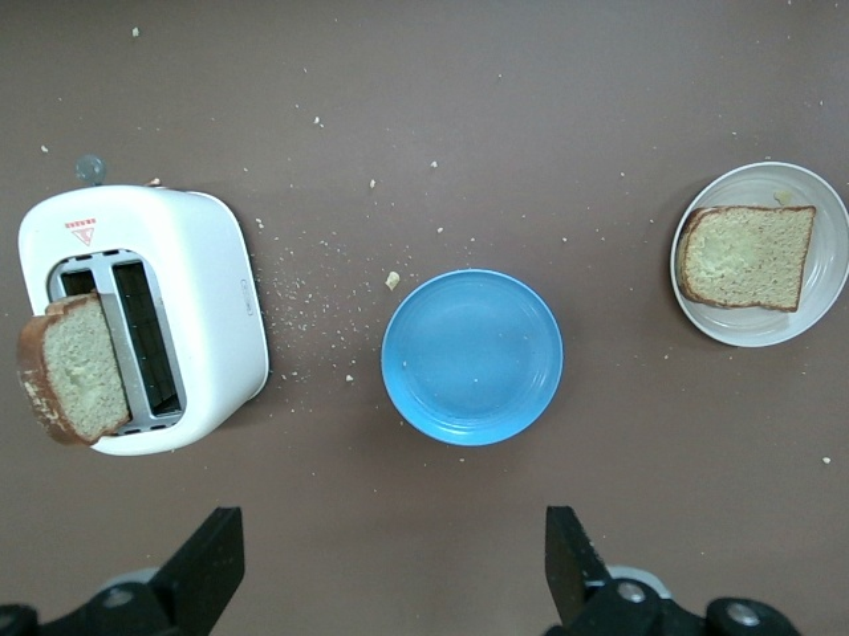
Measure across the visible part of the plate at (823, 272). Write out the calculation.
True size ~ 19.9 cm
Edges: (758, 163), (758, 346)
Apparent size = 346 - 163 = 183 px
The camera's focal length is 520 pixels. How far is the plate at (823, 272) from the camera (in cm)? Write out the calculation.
Distance from the camera = focal length * true size / apparent size = 520 * 19.9 / 183 = 56.5 cm
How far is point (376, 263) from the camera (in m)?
0.564
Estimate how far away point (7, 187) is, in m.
0.540
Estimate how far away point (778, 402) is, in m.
0.601
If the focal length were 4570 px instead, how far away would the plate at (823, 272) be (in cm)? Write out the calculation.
Distance from the camera = focal length * true size / apparent size = 4570 * 19.9 / 183 = 497.0 cm
